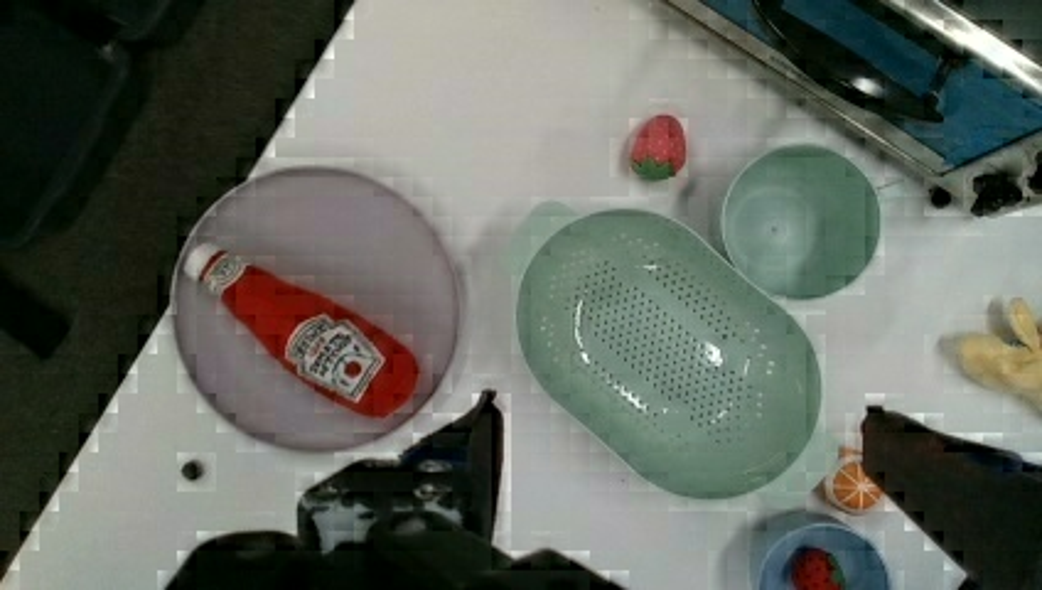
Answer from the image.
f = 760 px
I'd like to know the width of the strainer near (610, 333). 12.9 cm
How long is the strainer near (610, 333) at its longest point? 23.0 cm
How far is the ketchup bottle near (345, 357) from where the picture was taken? 48.2 cm
